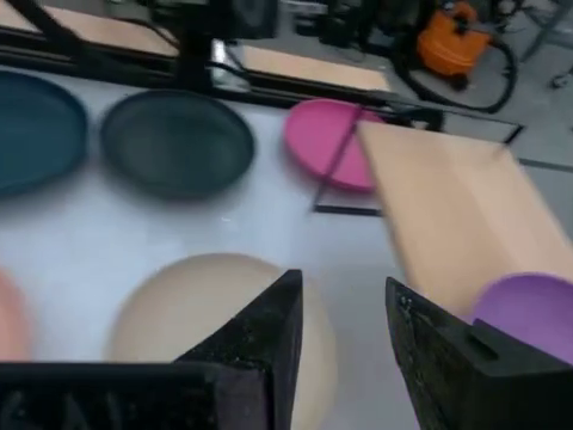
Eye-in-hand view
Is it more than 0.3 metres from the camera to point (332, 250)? Yes.
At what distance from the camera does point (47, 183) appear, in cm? It's about 42.4 centimetres away.
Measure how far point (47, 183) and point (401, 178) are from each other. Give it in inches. Roughly 14.6 inches.
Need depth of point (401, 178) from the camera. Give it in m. The camera is 0.353 metres from point (401, 178).
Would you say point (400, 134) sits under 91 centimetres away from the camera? Yes.
